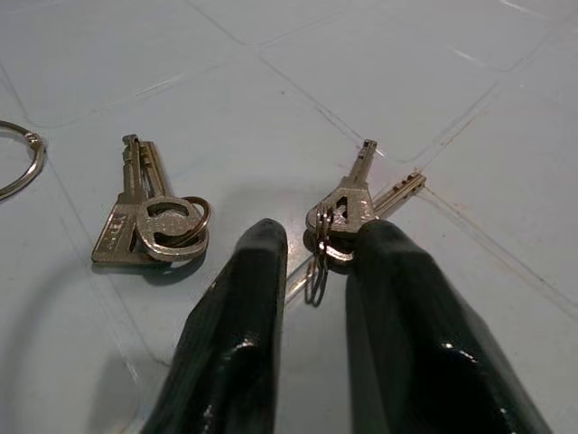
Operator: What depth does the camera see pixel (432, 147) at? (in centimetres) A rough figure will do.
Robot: about 15 centimetres
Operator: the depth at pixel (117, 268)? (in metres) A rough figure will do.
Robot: about 0.10 metres
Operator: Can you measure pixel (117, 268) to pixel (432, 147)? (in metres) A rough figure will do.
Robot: about 0.12 metres
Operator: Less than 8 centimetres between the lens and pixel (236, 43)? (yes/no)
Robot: no
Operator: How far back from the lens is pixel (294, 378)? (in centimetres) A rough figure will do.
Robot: about 9 centimetres
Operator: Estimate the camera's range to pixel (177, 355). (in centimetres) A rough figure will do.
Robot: about 7 centimetres
